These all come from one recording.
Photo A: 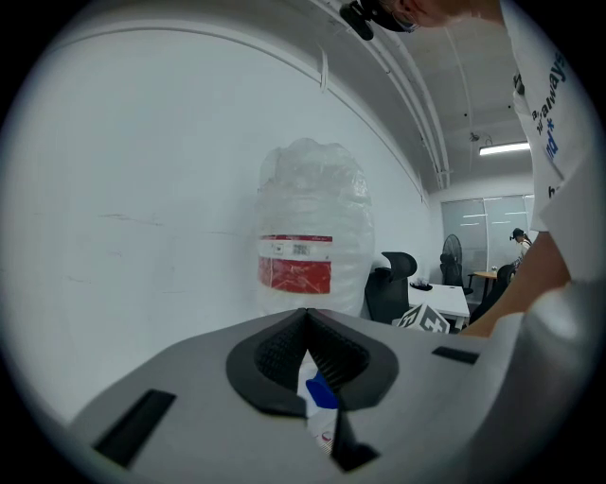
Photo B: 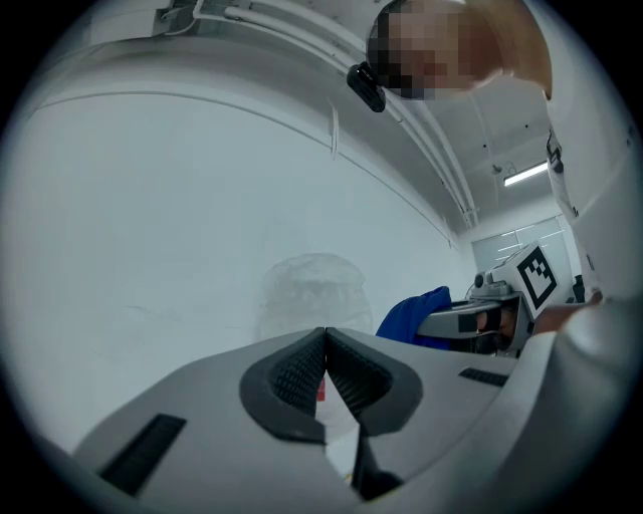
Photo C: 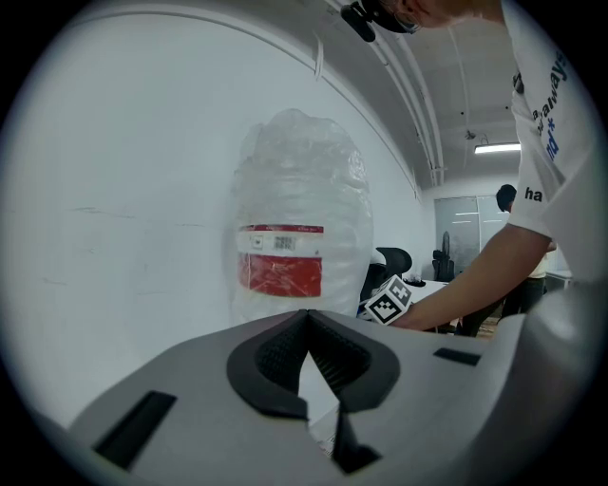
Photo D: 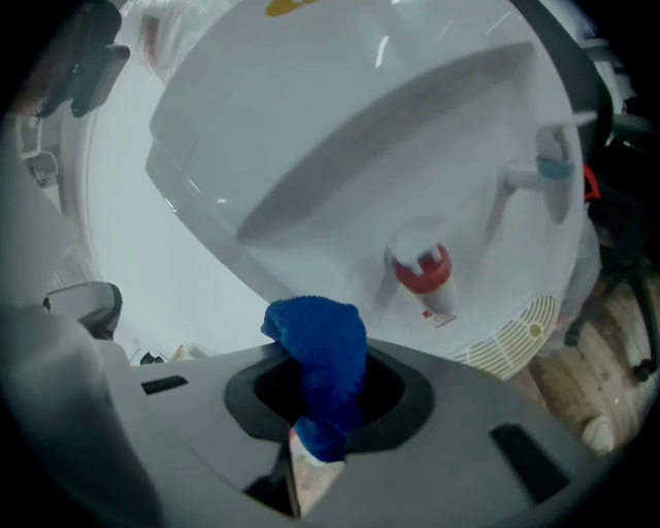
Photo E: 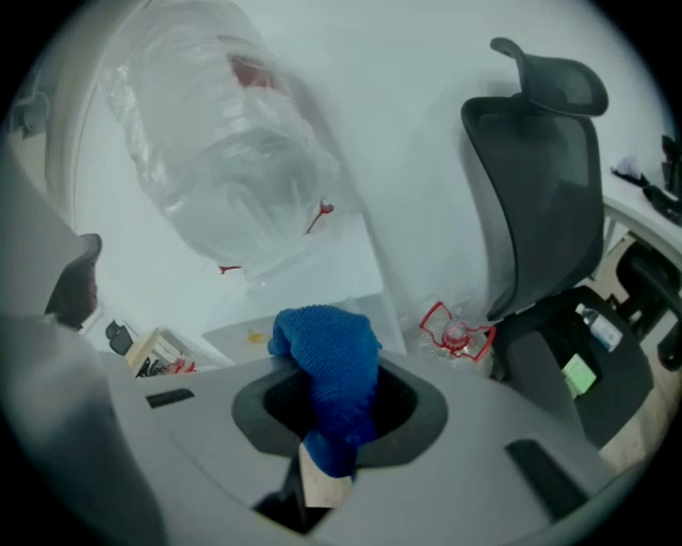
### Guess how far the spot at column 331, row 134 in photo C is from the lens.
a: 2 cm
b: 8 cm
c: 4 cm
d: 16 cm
d

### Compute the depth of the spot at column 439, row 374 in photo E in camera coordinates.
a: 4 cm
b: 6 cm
b

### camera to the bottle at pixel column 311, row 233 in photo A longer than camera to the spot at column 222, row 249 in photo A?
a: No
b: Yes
a

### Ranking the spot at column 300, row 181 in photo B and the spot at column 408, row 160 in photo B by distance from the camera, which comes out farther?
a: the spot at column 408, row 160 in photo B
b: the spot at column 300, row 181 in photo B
a

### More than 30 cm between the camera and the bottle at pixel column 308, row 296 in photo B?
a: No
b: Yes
a

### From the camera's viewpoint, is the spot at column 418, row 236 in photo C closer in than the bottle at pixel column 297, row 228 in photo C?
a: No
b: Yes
a

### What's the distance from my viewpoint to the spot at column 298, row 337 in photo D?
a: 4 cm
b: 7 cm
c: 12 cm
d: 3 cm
b

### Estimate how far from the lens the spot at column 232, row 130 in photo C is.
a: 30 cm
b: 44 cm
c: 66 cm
a

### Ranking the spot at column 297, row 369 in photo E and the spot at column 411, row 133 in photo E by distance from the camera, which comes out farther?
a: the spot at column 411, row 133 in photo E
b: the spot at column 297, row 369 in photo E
a

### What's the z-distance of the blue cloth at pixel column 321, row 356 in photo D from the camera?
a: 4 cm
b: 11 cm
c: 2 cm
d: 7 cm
d

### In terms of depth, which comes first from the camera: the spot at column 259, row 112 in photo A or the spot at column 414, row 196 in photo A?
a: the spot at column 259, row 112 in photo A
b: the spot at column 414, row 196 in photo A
a

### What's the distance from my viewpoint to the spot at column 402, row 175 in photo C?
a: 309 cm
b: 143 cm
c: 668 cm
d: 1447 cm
b

